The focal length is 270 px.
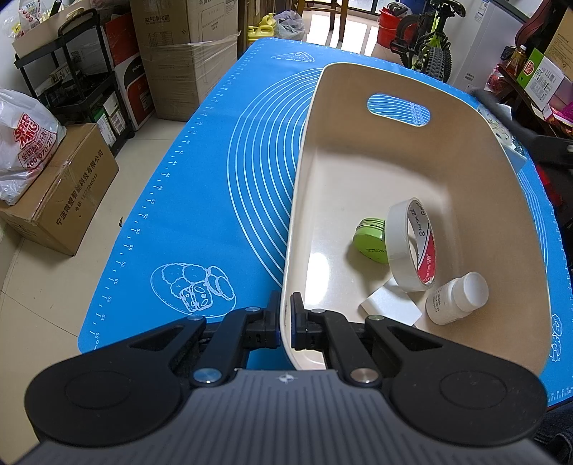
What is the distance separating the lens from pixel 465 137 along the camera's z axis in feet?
0.837

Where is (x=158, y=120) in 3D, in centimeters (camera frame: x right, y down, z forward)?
(-58.0, -51.0, 101.6)

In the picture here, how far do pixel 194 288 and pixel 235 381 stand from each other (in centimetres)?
19.0

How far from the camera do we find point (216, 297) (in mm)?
229

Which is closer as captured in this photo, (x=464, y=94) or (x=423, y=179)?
(x=423, y=179)

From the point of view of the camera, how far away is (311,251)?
254 millimetres

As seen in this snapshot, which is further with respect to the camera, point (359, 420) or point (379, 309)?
point (379, 309)

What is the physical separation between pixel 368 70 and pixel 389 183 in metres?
0.139

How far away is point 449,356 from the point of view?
6.0 centimetres

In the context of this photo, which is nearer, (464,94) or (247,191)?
(247,191)

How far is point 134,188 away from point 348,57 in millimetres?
801

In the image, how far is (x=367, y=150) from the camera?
12.62 inches

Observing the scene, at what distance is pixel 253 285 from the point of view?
238 mm

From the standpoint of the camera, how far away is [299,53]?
47.5cm

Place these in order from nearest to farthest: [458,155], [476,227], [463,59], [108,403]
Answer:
[108,403] < [476,227] < [458,155] < [463,59]

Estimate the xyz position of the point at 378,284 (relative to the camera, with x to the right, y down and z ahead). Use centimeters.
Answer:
(8.7, 4.8, 24.4)

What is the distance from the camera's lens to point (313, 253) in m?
0.254

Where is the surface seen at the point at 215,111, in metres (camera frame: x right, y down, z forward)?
(-0.108, -0.181, 0.354)

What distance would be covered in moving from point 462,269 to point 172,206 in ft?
1.075

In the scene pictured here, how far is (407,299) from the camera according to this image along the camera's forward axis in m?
0.216

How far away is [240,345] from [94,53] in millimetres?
1090

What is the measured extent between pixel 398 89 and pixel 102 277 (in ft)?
1.246

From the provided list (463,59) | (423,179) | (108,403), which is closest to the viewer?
(108,403)
